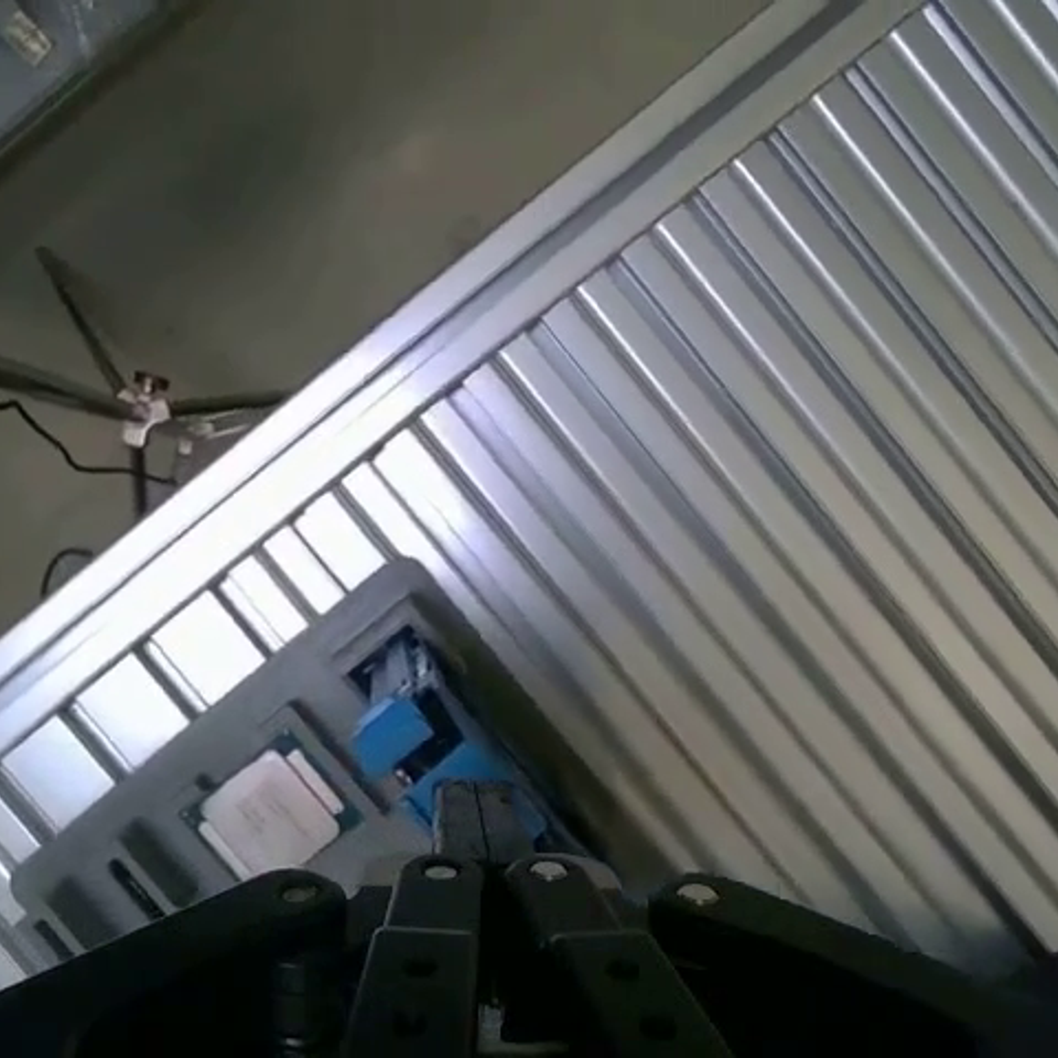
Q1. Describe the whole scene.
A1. A black gripper with its jaws closed reaches in from the bottom edge, over a grey tray holding a square silver processor chip and some blue parts. The tray rests on a ridged, shiny metal surface lit brightly on the left. Beyond the metal edge is a dull floor with a spoked stand or base and a black cable.

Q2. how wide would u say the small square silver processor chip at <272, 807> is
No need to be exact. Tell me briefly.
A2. Best guess: 0.05 m.

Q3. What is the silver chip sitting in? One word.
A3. Tray

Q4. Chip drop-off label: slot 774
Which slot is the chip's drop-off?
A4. Slot 774

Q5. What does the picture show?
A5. A closed robot gripper above a grey tray with a processor chip and blue parts, on a ridged metal surface.

